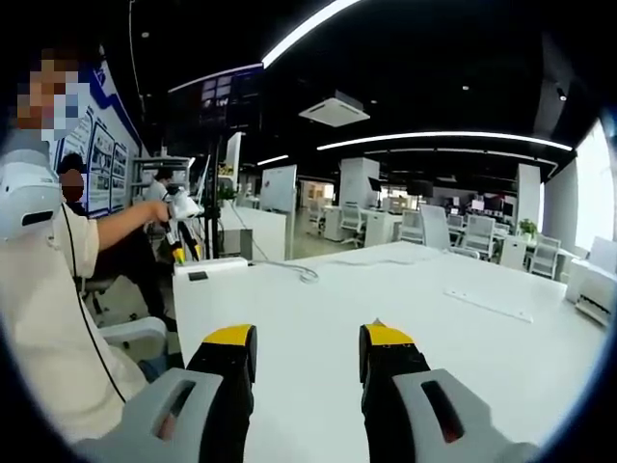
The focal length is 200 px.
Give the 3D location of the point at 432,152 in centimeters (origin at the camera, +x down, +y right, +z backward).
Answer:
(-218.3, 333.5, -438.7)

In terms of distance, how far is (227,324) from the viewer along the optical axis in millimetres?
298

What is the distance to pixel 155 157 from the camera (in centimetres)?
336.0

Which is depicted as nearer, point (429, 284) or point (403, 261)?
point (429, 284)

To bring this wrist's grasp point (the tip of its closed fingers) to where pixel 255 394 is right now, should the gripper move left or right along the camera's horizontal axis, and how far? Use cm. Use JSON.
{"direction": "left", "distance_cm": 6.9}

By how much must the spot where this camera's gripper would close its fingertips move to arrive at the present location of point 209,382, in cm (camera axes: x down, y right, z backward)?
(-0.4, -4.5, 7.8)

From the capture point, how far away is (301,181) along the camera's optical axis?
5.184 metres

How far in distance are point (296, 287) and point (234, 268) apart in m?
0.208

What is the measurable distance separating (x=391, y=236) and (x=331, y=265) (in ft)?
11.258

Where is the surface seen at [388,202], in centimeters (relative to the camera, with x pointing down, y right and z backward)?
(-82.1, 203.8, -484.8)

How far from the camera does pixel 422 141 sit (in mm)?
4021

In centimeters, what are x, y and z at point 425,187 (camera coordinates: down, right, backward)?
(-96.1, 242.0, -360.1)

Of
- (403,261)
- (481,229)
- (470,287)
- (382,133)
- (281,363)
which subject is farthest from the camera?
(382,133)

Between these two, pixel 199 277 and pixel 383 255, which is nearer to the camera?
pixel 199 277

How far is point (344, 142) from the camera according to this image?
4.508 metres

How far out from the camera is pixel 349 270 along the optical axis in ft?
2.023

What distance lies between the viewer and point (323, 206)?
4.668 m

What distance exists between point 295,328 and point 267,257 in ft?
6.266

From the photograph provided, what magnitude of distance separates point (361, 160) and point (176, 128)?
4.827m

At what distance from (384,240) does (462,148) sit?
10.166ft

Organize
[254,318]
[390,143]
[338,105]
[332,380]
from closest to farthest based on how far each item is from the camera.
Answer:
[332,380] → [254,318] → [338,105] → [390,143]

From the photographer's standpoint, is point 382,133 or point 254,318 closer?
point 254,318

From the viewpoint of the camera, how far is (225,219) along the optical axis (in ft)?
6.505

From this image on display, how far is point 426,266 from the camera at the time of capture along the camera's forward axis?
67.3 centimetres

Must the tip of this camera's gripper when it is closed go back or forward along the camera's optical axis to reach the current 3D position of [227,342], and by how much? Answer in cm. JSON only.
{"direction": "back", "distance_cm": 4.8}

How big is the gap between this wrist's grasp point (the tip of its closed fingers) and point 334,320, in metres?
0.238

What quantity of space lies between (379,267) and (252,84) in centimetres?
94.1
